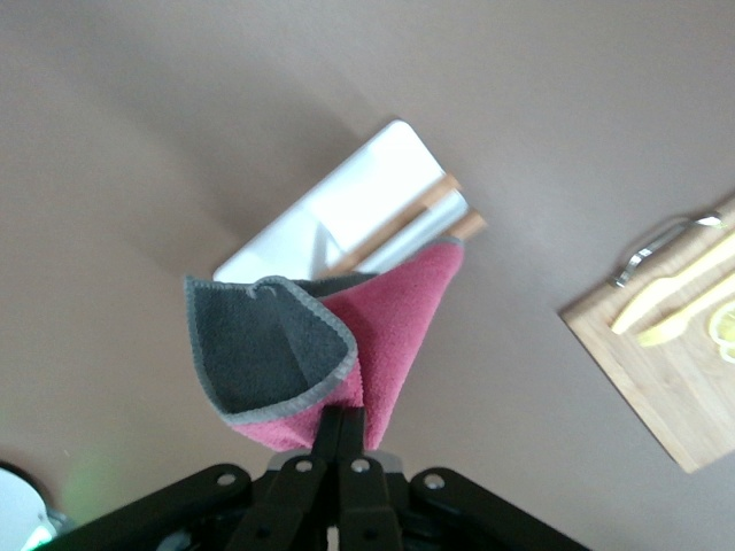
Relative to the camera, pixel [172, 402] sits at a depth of 20.3in.
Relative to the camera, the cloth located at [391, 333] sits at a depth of 7.6in.
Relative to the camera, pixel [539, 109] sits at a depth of 15.6in.
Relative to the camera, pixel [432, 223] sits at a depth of 17.0in.
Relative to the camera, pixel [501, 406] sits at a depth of 21.4in.
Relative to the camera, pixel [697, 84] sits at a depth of 15.5in.
